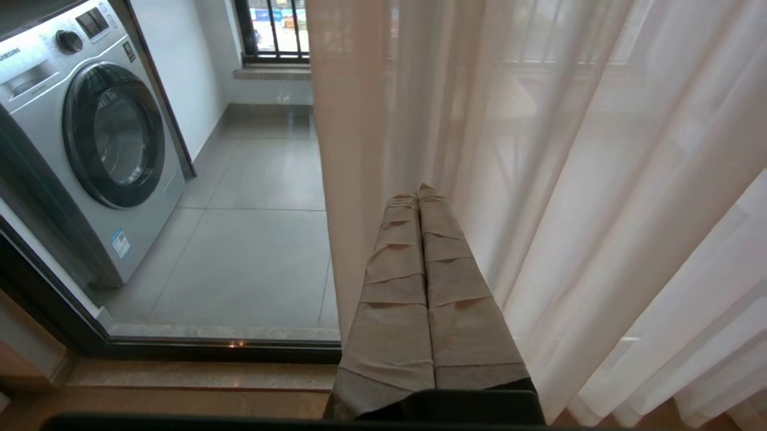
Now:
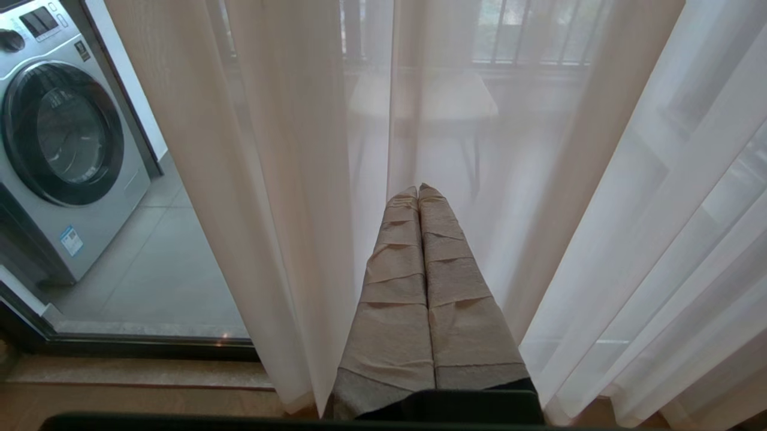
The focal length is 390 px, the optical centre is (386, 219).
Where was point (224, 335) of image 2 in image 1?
[277, 337]
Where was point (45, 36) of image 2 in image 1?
[98, 37]
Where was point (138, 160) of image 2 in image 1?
[175, 161]
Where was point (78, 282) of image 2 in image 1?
[125, 285]
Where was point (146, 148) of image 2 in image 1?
[182, 149]
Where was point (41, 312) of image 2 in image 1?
[95, 315]
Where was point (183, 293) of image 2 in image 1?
[231, 294]
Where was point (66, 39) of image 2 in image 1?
[115, 40]
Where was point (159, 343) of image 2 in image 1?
[217, 345]
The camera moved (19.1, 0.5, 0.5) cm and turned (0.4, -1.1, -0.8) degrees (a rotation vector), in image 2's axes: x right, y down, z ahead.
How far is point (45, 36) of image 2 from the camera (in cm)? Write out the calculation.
Match in image 1: (98, 37)
Lens distortion: small
Without the rotation = (98, 37) rotated by (-0.4, 1.1, 0.8) degrees = (113, 39)
Shift in x = 113 - 45 = 68 px
Pixels from centre = 113 - 386 = -273 px
Depth = (focal length * move right - pixels from centre * move ahead) / shift = (390 * 19.1 - (-273) * 0.5) / 68 = (7449 - (-136.5)) / 68 = 7585.5 / 68 = 111.6 cm
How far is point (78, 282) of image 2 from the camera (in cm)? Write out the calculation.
Match in image 1: (125, 285)
Lens distortion: small
Without the rotation = (125, 285) rotated by (-0.4, 1.1, 0.8) degrees = (135, 283)
Shift in x = 135 - 78 = 57 px
Pixels from centre = 135 - 386 = -251 px
Depth = (focal length * move right - pixels from centre * move ahead) / shift = (390 * 19.1 - (-251) * 0.5) / 57 = (7449 - (-125.5)) / 57 = 7574.5 / 57 = 132.9 cm
